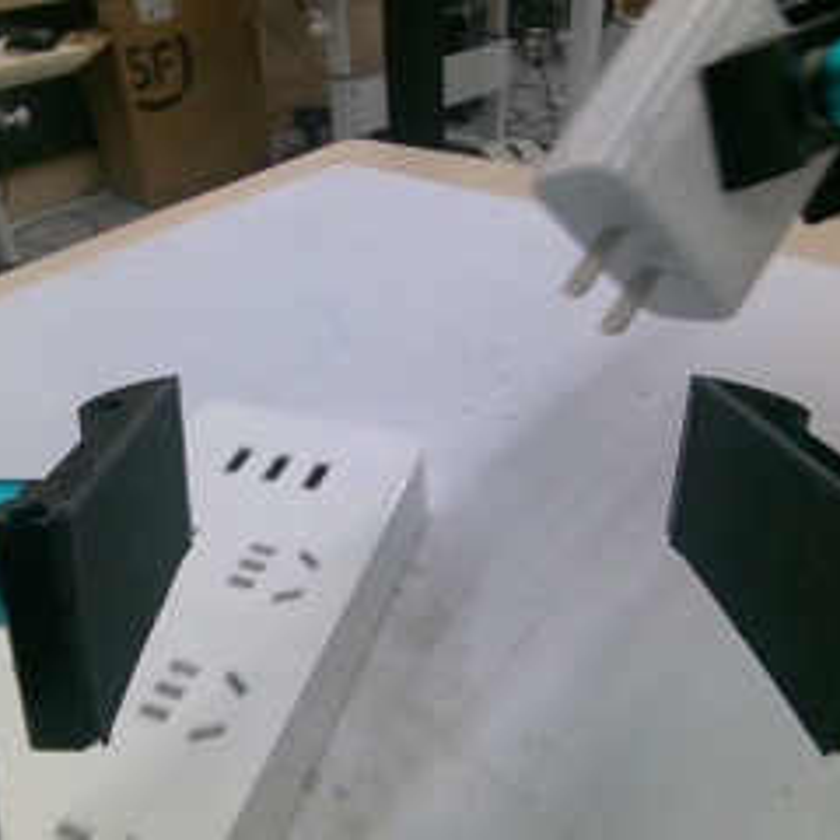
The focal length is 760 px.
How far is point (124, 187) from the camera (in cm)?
263.6
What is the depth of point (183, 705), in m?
0.17
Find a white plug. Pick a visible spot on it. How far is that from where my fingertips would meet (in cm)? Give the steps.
Where the fingertips would meet: pixel (434, 461), depth ≈ 11.2 cm
White plug: pixel (680, 236), depth ≈ 14.0 cm
Forward = object depth - fingertip depth = 14.0 - 11.2 = 2.8 cm
Right of the fingertips ≈ 4.9 cm
Down from the fingertips ≈ -4.0 cm
Straight-line distance = sqrt(forward^2 + right^2 + down^2) = sqrt(2.8^2 + 4.9^2 + (-4.0)^2) = 6.9 cm
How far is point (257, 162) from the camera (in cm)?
281.6
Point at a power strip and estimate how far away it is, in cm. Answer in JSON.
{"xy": [306, 484], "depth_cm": 23.6}
